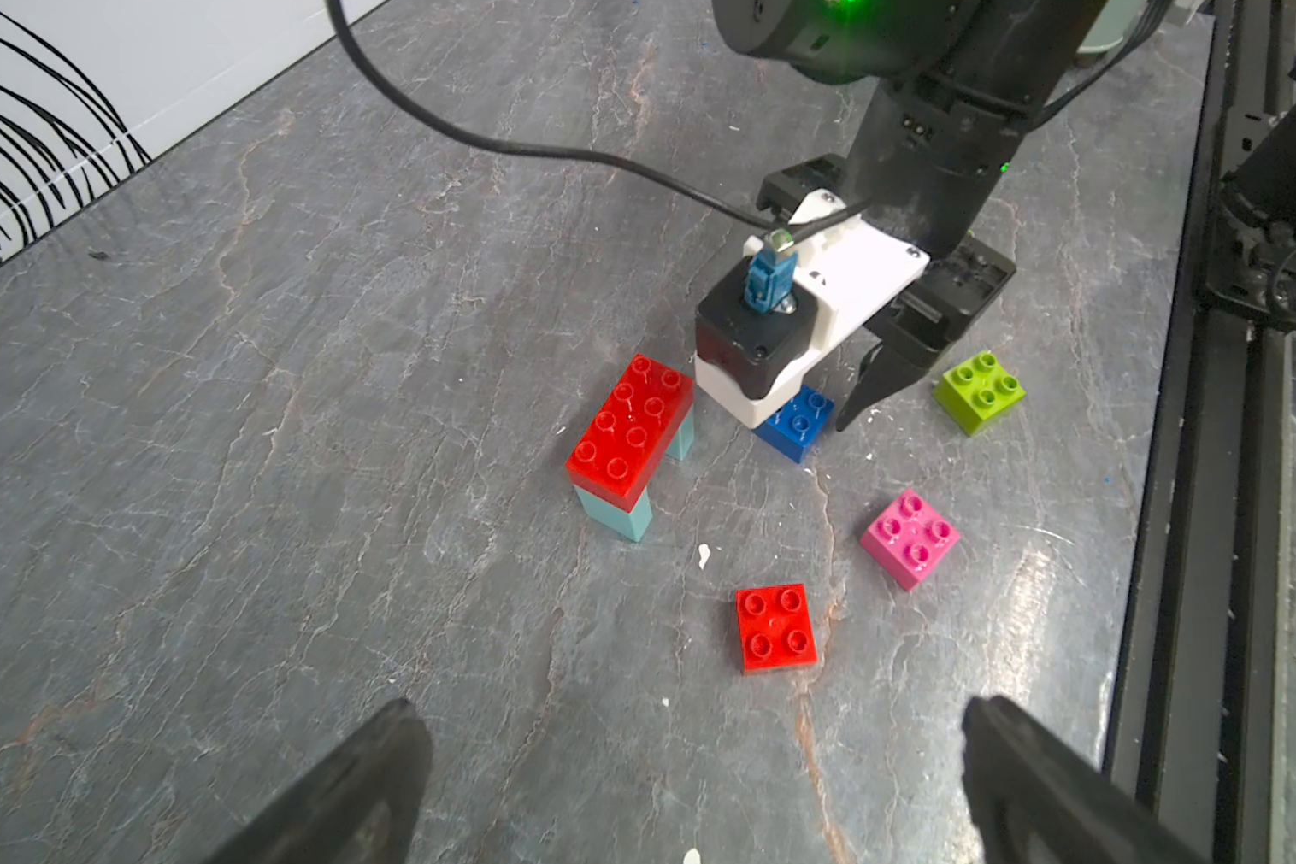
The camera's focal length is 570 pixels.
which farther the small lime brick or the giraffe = The small lime brick
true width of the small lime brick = 38 mm
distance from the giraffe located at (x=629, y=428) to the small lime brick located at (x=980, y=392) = 188 mm
